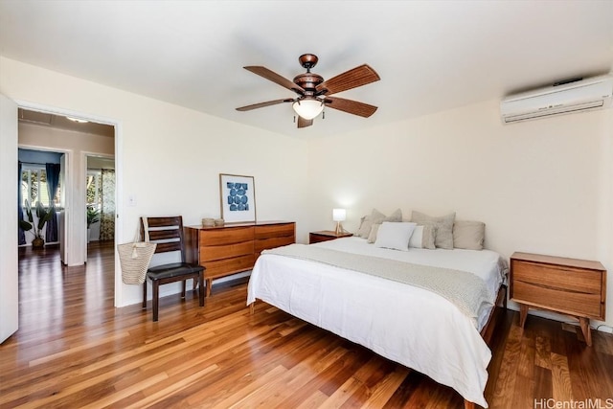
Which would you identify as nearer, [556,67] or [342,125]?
[556,67]

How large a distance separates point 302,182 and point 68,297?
3709 mm

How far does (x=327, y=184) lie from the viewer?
15.9 feet

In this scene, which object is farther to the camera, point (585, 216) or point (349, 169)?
point (349, 169)

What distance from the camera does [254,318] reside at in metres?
2.69

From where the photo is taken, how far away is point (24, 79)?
2387 millimetres

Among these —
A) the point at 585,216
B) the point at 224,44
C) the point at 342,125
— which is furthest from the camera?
the point at 342,125

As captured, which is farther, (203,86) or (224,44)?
(203,86)

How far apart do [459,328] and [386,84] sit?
89.0 inches

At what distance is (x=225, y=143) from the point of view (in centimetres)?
392

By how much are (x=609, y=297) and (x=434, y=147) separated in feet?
7.40

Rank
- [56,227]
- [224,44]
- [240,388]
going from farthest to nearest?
[56,227] > [224,44] > [240,388]

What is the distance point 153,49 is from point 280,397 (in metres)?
2.66

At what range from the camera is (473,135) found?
128 inches

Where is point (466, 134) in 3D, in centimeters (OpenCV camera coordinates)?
(199, -87, 330)

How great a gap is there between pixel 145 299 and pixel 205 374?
157cm

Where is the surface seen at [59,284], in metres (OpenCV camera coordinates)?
(-3.37, 1.10, 3.62)

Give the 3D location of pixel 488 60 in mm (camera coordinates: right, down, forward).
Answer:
(1518, -1201, 2221)

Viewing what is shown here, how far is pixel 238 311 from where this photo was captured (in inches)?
112

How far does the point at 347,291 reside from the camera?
198 cm

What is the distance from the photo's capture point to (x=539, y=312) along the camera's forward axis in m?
2.82

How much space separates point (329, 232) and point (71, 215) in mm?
4541

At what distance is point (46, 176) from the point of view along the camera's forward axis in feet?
21.5
